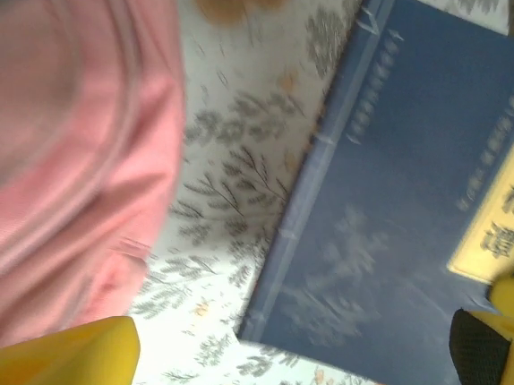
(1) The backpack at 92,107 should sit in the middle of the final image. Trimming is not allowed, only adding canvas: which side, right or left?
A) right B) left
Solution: B
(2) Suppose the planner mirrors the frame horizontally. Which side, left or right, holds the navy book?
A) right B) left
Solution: B
